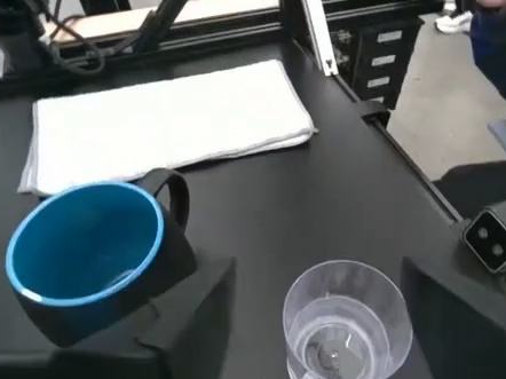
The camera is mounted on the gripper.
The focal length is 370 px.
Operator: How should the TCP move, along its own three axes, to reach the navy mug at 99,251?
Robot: Left: 14.0 centimeters / down: 5.8 centimeters / forward: 13.1 centimeters.
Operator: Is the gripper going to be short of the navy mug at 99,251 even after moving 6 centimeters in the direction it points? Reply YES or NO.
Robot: YES.
